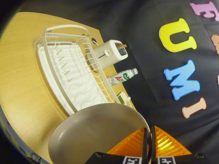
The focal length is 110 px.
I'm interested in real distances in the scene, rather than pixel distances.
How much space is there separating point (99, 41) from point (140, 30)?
34.3cm

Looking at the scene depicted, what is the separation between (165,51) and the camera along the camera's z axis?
0.783 metres

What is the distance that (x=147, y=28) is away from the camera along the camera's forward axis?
77.4 centimetres

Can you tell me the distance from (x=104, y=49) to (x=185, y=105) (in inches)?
36.13

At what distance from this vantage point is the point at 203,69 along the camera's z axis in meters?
0.702

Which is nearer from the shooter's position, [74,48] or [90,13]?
[74,48]

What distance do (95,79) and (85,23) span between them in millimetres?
697

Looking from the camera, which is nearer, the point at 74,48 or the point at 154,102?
the point at 74,48

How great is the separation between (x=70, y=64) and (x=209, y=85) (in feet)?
3.703

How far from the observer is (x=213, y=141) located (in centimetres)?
54.0

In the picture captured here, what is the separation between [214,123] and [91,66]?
4.410 feet

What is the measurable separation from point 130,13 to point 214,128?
1.577 m

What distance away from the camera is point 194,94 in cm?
78.0

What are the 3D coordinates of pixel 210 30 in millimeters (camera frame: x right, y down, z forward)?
(874, -613, 584)

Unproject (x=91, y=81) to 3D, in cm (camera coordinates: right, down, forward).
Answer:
(-8.4, -0.4, 50.2)

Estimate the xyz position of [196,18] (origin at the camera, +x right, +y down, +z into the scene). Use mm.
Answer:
(713, -725, 604)

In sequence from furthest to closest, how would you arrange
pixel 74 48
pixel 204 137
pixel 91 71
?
1. pixel 204 137
2. pixel 91 71
3. pixel 74 48

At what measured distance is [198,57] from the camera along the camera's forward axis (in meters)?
0.700

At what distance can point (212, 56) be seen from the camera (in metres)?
0.645

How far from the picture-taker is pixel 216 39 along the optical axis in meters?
0.585

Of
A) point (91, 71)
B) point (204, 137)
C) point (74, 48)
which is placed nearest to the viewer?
point (74, 48)

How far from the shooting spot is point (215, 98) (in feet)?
2.327
